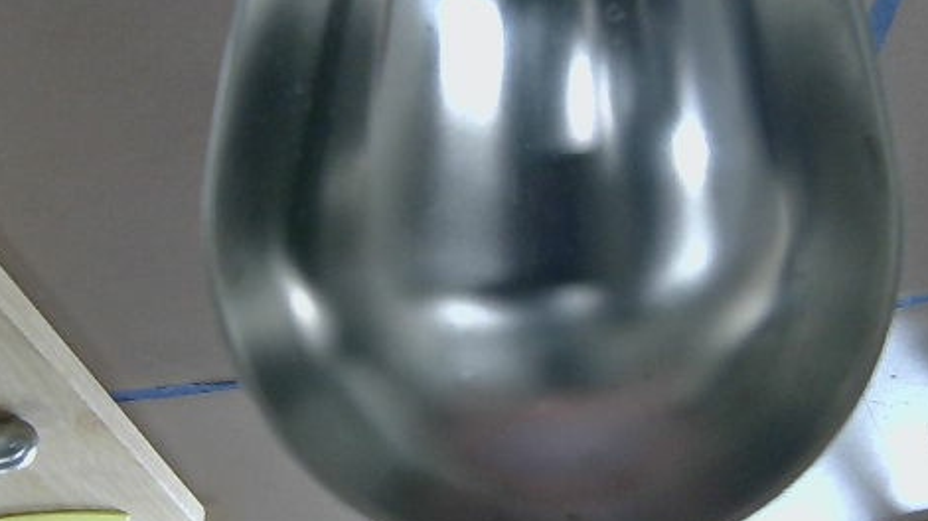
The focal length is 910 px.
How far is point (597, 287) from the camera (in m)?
0.09
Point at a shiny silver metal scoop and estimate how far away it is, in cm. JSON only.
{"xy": [551, 194], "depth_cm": 9.3}
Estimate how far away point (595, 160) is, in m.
0.09
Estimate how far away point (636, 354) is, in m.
0.09
